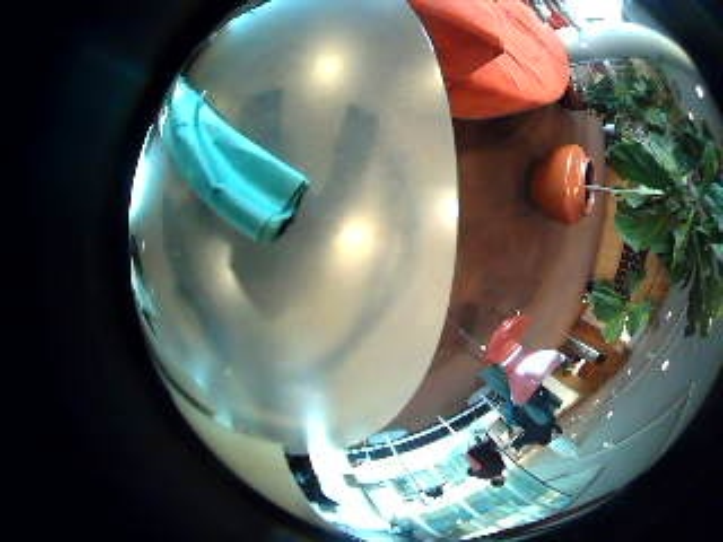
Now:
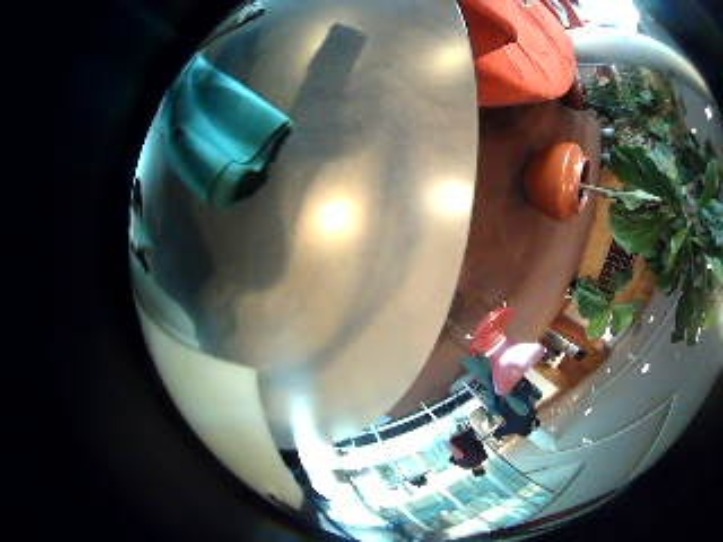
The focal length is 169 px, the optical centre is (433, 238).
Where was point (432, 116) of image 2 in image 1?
[412, 160]
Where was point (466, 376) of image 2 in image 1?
[484, 388]
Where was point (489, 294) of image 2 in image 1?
[502, 304]
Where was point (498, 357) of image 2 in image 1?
[514, 367]
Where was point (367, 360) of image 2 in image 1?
[373, 359]
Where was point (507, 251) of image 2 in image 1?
[518, 260]
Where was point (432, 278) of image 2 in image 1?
[425, 289]
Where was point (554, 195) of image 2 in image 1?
[560, 199]
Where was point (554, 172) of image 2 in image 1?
[558, 177]
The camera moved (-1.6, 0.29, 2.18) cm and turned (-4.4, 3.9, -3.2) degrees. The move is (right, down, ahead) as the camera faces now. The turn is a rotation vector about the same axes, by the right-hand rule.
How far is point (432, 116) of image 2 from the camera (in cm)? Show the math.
In image 1: (412, 160)
Lens distortion: too large to triangulate
Depth by eye ≈ 7.0 cm
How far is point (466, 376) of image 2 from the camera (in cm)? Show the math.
In image 1: (484, 388)
Lens distortion: too large to triangulate
Depth by eye ≈ 227.3 cm
